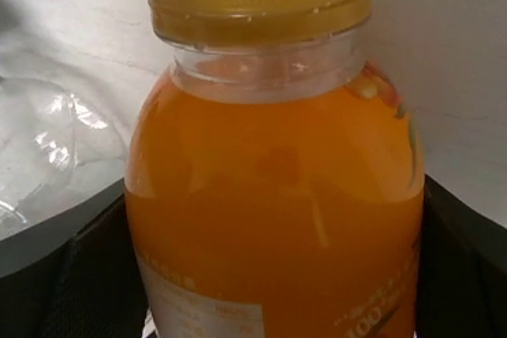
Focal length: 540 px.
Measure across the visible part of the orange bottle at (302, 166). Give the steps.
Real size ≈ 5.8 cm
Edges: (129, 166), (422, 166)
Apparent size = 422 - 129 = 293 px
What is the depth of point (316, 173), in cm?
9.1
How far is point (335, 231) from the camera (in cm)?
9.2
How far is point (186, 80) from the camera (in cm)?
9.9
